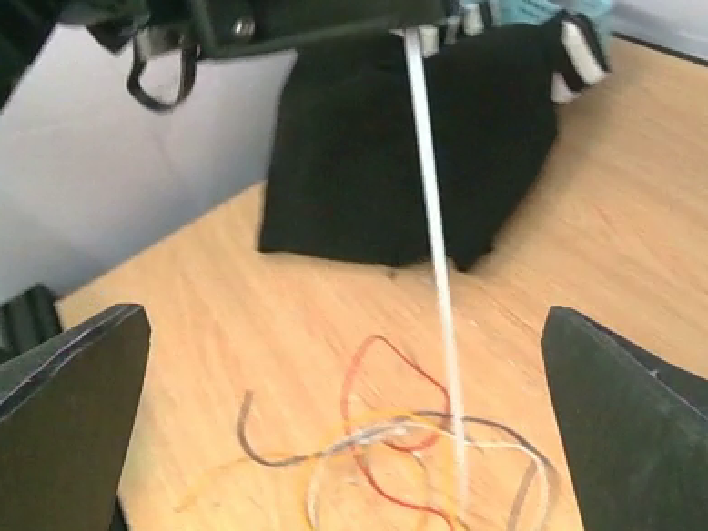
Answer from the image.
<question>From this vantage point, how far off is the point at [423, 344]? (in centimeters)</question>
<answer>59.1 cm, roughly.</answer>
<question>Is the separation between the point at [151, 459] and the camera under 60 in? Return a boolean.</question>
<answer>true</answer>
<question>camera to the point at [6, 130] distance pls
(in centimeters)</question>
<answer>Looks like 74.3 cm.</answer>
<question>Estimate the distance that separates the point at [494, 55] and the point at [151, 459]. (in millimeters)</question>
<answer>About 477 mm, straight-line.</answer>
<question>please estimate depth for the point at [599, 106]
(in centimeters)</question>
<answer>About 74.0 cm.</answer>
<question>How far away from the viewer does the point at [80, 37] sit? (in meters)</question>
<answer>Depth: 0.731 m.</answer>
